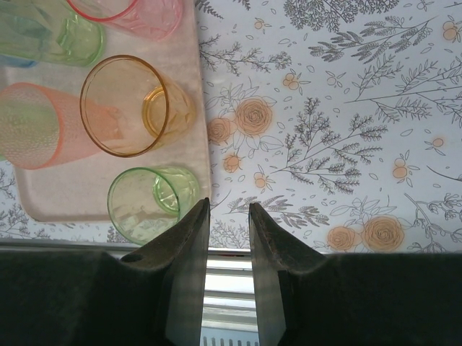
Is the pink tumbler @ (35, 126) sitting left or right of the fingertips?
left

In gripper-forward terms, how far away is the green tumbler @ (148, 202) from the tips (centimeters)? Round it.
about 10 cm

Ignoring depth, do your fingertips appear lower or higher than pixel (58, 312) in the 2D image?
higher

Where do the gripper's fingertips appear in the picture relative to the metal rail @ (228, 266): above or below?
above

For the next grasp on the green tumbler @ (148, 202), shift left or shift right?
left

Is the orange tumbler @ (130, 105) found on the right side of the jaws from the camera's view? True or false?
false

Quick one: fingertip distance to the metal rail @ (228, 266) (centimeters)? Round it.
about 21 cm

